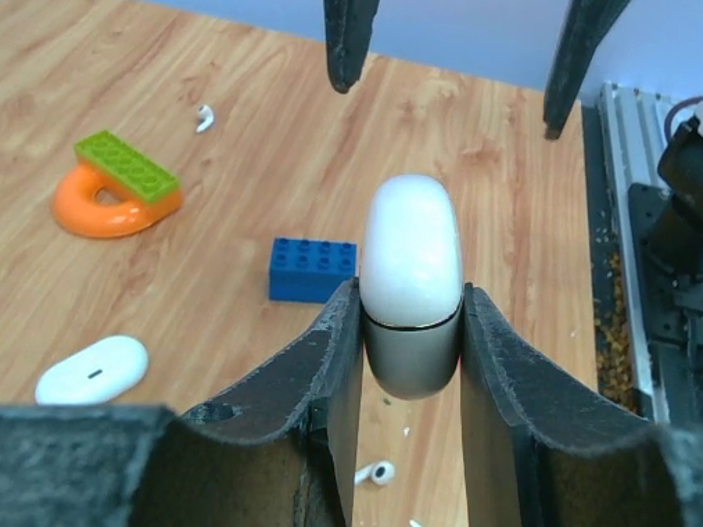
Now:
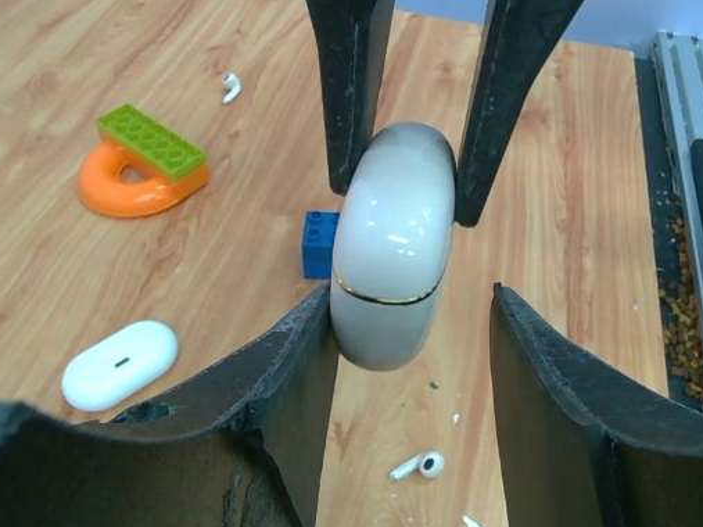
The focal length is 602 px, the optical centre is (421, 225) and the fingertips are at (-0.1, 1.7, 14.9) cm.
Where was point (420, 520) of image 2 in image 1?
[371, 524]
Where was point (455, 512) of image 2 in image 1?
[402, 516]
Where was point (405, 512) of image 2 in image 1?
[357, 516]
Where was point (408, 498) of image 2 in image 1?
[360, 504]
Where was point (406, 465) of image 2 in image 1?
[360, 473]
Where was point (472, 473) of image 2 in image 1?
[419, 481]
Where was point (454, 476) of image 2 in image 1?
[402, 483]
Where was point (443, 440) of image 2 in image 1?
[393, 451]
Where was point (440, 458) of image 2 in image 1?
[390, 466]
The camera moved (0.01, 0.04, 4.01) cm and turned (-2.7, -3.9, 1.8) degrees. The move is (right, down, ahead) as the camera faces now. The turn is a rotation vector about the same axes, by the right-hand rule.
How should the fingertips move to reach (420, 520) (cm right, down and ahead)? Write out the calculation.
Match in image 1: (371, 524)
Lens distortion: small
With the camera's turn undone = (371, 524) rotated by (2.7, 3.9, -1.8) degrees = (421, 489)
Disparity in y = 489 - 520 = -31 px
Pixels from centre = 489 - 225 = 264 px
Depth = (focal length · move down - pixels from centre · move ahead) / disparity = (602 · 0.04 - 264 · 4.01) / (-31) = (24.08 - 1058.64) / (-31) = -1034.56 / (-31) = 33.4 cm
Right of the camera = (x - centre x) · depth / focal length = (420 - 421) · 33.4 / 602 = -0.1 cm
Down from the camera = (y - centre y) · depth / focal length = (520 - 225) · 33.4 / 602 = 16.4 cm
Offset = (right, down, depth) - fingertips = (-0.1, 16.4, 33.4) - (-0.1, 1.7, 14.9) = (0.0, 14.7, 18.5) cm
Would the fingertips close on that exact spot? no
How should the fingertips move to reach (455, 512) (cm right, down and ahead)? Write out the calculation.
Match in image 1: (402, 516)
Lens distortion: small
With the camera's turn undone = (402, 516) rotated by (2.7, 3.9, -1.8) degrees = (451, 482)
Disparity in y = 482 - 512 = -30 px
Pixels from centre = 482 - 225 = 257 px
Depth = (focal length · move down - pixels from centre · move ahead) / disparity = (602 · 0.04 - 257 · 4.01) / (-30) = (24.08 - 1030.57) / (-30) = -1006.49 / (-30) = 33.5 cm
Right of the camera = (x - centre x) · depth / focal length = (455 - 421) · 33.5 / 602 = 1.9 cm
Down from the camera = (y - centre y) · depth / focal length = (512 - 225) · 33.5 / 602 = 16.0 cm
Offset = (right, down, depth) - fingertips = (1.9, 16.0, 33.5) - (-0.1, 1.7, 14.9) = (2.0, 14.3, 18.6) cm
Would the fingertips close on that exact spot? no
